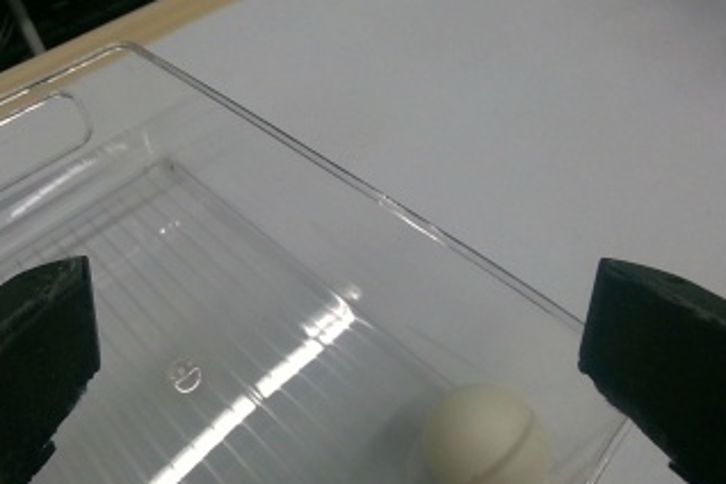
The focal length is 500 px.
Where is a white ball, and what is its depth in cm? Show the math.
Pixel: (485, 441)
Opposite edges: (437, 477), (534, 417)
Size in the image = sqrt((534 - 437)^2 + (477 - 417)^2) = 114 px
Actual size ≈ 4.1 cm
Depth = focal length * actual size / size in the image = 500 * 4.1 / 114 = 18.0 cm
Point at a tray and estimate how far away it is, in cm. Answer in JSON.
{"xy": [302, 313], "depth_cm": 23.7}
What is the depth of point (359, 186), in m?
0.287
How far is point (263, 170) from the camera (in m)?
0.301
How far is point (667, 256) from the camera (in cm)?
24.4
